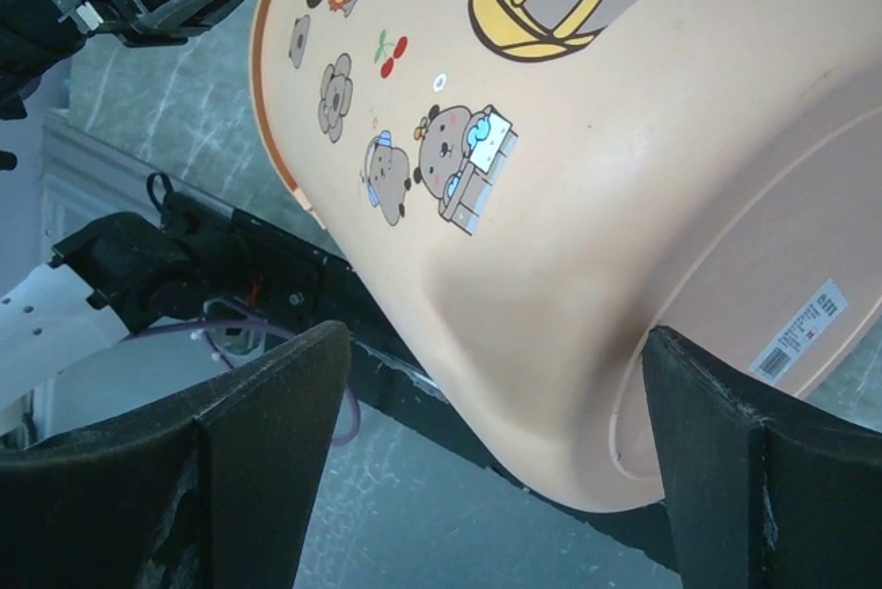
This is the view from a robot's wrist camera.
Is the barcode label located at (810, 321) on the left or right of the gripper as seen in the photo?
Going by the photo, right.
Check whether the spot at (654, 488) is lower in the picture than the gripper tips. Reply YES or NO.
YES.
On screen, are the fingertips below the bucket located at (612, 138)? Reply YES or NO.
YES.
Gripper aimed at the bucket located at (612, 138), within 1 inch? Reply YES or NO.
NO.
